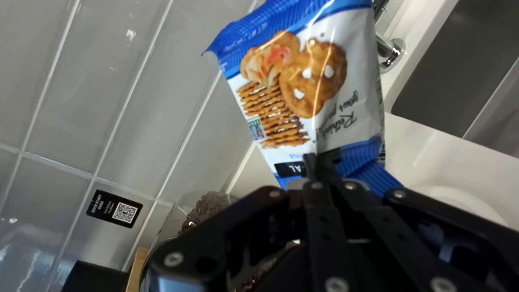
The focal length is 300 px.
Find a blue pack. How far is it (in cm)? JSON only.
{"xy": [294, 52], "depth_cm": 14.2}
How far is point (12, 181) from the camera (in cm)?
44.4
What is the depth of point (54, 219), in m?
0.477
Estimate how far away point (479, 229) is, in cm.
9.9
